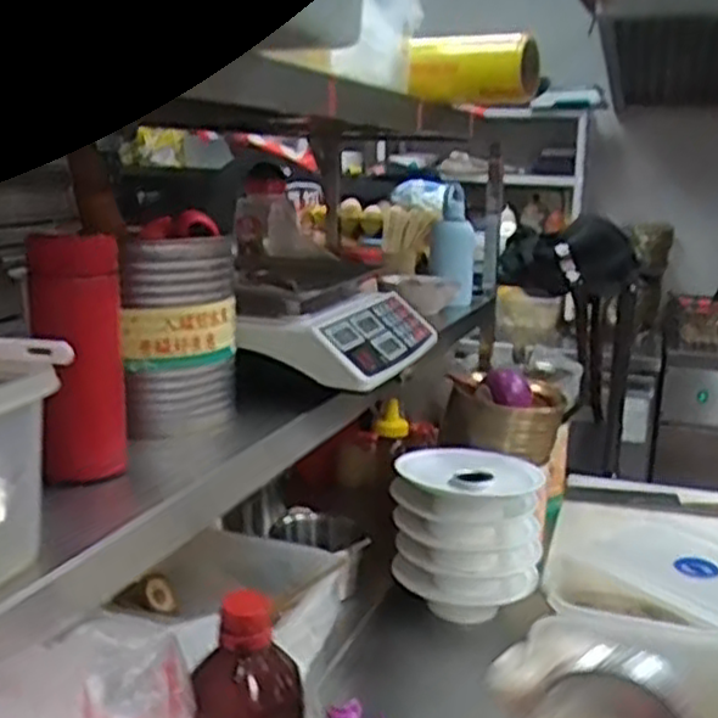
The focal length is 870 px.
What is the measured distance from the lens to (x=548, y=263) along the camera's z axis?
1730 mm

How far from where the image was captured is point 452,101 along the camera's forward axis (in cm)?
128.4

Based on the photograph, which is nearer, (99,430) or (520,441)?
(99,430)

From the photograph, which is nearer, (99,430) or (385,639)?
(99,430)

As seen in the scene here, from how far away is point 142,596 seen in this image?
1.06m

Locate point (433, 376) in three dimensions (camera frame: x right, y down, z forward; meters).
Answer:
(0.160, 0.038, 1.855)

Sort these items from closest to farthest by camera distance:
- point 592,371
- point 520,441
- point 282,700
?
point 282,700 → point 520,441 → point 592,371

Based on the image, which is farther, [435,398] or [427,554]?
[435,398]

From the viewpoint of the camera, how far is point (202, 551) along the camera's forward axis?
109.9 cm

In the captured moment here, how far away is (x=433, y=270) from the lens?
1580 mm

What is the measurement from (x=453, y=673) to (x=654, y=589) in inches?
11.10

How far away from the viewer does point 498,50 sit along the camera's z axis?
1.16 meters

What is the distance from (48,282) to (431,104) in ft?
2.71

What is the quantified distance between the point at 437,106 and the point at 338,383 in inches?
23.66

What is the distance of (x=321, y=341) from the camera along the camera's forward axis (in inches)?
35.22

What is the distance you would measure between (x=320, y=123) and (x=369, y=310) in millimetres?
823

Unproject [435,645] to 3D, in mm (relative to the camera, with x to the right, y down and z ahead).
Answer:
(103, 386, 1164)

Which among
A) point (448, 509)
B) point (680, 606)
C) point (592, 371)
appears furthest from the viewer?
point (592, 371)

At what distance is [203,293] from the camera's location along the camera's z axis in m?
0.77

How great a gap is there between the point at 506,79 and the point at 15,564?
0.93 m

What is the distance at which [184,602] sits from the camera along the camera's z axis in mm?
1093

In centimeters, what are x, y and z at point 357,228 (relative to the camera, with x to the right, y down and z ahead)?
(-0.4, -28.0, 186.3)

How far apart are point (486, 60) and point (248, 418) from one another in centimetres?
62.8
